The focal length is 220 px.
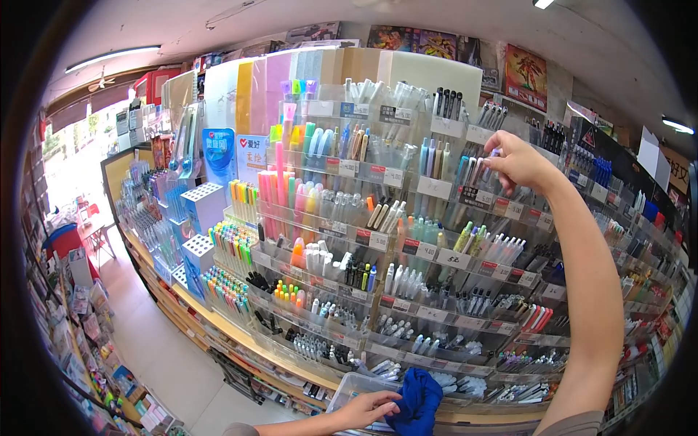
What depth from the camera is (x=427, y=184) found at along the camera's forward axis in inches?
13.66

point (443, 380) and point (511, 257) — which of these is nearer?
point (511, 257)

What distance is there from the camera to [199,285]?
55.3 cm

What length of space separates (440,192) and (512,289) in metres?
0.24

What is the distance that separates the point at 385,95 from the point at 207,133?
607 millimetres

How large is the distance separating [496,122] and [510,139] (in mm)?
99

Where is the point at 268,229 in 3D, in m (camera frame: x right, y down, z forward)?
(-0.210, 0.023, 0.468)

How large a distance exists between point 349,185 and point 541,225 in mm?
361

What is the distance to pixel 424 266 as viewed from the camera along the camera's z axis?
0.38 m

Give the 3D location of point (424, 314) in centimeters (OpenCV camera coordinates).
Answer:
(11.2, 17.3, 36.9)

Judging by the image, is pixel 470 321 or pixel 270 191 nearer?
pixel 470 321

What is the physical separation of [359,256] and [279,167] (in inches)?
8.80

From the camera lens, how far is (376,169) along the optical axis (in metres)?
0.36

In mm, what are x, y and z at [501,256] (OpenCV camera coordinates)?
(231, 63, 319)

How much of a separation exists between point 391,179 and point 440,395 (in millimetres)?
446

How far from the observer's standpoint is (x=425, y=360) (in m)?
0.37

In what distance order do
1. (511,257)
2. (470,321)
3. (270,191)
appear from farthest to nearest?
1. (270,191)
2. (470,321)
3. (511,257)

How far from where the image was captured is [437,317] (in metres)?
0.36

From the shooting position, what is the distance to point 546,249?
0.30 m

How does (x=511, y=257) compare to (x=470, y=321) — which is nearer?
(x=511, y=257)

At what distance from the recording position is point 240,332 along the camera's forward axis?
1.817 feet

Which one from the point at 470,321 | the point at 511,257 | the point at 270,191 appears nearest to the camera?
the point at 511,257

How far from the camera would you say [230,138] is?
1.812ft
